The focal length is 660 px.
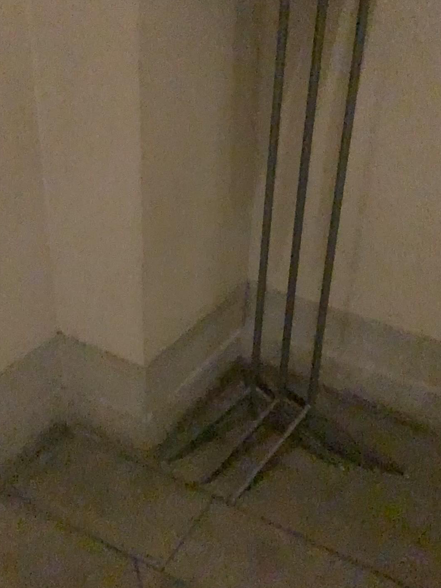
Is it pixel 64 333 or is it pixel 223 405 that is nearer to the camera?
pixel 64 333

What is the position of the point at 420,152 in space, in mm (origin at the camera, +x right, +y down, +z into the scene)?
(541, -382, 1771)

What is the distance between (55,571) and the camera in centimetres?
160

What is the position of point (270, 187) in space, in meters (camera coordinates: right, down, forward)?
(0.15, -0.32, 1.97)

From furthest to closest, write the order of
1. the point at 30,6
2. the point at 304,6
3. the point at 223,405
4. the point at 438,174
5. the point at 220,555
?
the point at 223,405 > the point at 438,174 > the point at 220,555 > the point at 304,6 > the point at 30,6

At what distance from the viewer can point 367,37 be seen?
1705 millimetres

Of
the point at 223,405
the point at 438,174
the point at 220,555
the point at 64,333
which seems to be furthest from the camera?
the point at 223,405

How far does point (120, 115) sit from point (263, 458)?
1.05 metres

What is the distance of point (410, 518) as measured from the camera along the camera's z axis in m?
1.78

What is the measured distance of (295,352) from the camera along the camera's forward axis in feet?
7.20

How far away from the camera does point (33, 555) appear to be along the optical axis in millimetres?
1636

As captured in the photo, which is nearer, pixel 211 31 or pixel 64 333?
pixel 211 31

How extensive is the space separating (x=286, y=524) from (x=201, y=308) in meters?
0.67

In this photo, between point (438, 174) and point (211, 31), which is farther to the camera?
point (438, 174)

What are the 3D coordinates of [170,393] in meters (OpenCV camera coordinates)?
(-0.15, 0.30, 1.99)

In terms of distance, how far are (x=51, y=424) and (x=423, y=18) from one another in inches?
59.8

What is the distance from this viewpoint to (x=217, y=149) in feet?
5.99

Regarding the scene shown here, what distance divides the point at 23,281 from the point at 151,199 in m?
0.41

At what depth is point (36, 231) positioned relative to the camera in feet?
5.67

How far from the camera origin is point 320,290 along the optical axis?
5.84 ft

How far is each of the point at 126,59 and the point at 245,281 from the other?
962 mm

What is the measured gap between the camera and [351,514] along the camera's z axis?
1782 mm

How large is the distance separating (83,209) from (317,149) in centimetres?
71
